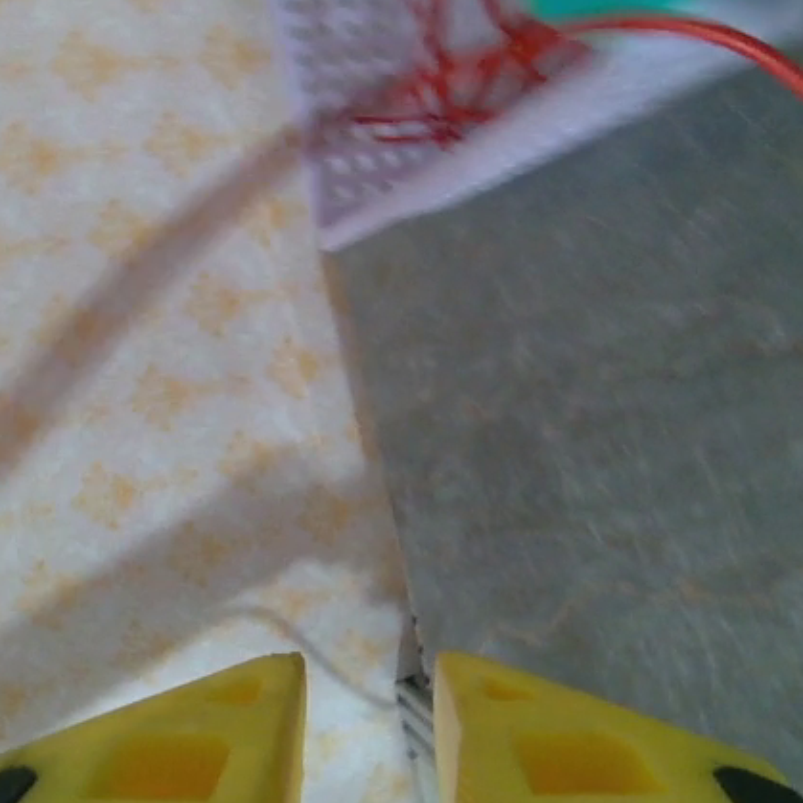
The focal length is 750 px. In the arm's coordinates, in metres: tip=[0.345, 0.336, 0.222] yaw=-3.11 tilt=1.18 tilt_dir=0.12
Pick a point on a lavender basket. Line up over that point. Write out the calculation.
Lavender basket: at (418, 146)
Spot straight below the gripper: right of the image
Offset right in the image ≈ -0.327 m
Offset up in the image ≈ -0.009 m
Image right, in the arm's axes = (cos(yaw), sin(yaw)) = (cos(-3.11), sin(-3.11)) = (-1.000, -0.032)
Image up, in the arm's axes = (-sin(yaw), cos(yaw)) = (0.032, -1.000)
Move = offset right × image right + offset up × image up = -0.327 × (-1.000, -0.032) + (-0.009) × (0.032, -1.000) = (0.327, 0.019) m
Target = tip + move = (0.345, 0.336) + (0.327, 0.019) = (0.672, 0.355) m
Distance to move = √(0.327² + 0.019²) = 0.328 m
Lined up already (within 0.02 m)? 0.328 ≥ 0.02, so no
